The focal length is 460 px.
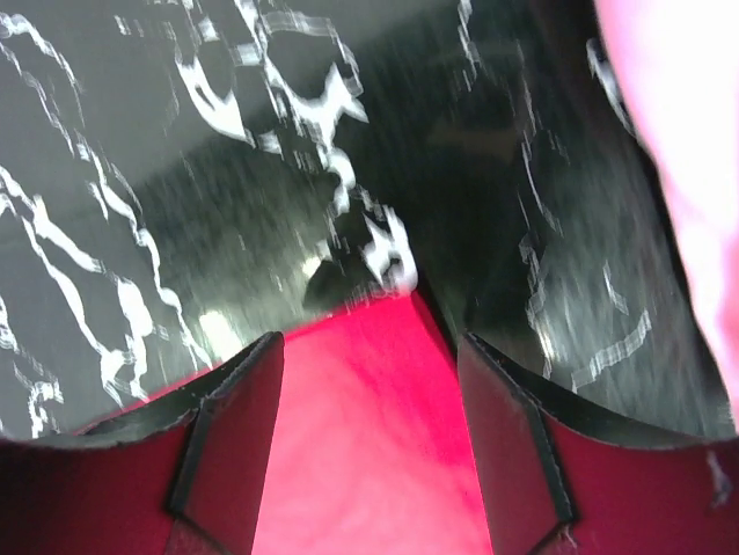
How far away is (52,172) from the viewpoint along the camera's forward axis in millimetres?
164

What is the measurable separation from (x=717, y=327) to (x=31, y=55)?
22.6 cm

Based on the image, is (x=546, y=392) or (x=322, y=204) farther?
(x=322, y=204)

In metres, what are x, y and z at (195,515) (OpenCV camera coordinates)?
(-0.030, 0.040, 0.076)

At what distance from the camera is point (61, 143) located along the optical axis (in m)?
0.16

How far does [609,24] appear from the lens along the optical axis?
0.09m

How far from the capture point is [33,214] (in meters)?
0.17

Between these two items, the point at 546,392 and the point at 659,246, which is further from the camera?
the point at 659,246

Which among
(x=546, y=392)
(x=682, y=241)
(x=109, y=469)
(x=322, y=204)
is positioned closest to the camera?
(x=109, y=469)

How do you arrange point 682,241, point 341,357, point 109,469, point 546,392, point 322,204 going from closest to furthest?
point 109,469 → point 546,392 → point 682,241 → point 322,204 → point 341,357

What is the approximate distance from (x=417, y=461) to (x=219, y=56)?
0.529 ft

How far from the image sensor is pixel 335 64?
0.13 metres

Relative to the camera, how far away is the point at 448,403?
0.17 meters

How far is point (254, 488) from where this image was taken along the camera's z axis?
4.40 inches

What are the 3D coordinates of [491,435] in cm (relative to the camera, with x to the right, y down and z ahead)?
(2.9, 3.7, 10.5)

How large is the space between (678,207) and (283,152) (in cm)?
11.1

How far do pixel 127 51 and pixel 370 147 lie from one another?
0.08 meters

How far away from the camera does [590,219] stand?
134 millimetres

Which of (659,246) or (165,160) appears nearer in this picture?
(659,246)

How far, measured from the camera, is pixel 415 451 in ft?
0.59

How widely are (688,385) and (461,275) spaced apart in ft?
0.28

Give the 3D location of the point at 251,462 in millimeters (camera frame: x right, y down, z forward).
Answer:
(-29, 45, 110)

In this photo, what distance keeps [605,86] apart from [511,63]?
0.03 meters
